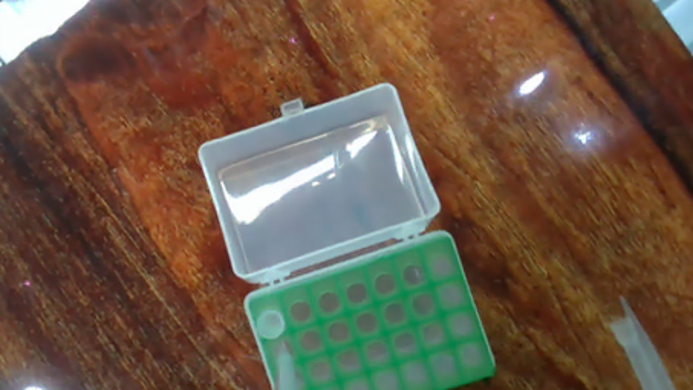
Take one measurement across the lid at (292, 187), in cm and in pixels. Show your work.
True span ≈ 15.8 cm
Edges: (218, 213), (415, 147)
Span in pixels = sqrt((415 - 218)^2 + (213 - 147)^2) = 208 px
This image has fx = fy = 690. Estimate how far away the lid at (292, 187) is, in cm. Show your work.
Distance from the camera = focal length * true span / span in pixels = 690 * 15.8 / 208 = 52.4 cm
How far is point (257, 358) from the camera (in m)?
0.554
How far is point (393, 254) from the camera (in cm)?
41.7
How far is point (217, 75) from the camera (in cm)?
54.9
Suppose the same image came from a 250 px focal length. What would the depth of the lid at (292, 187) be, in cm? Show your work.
Distance from the camera = focal length * true span / span in pixels = 250 * 15.8 / 208 = 19.0 cm
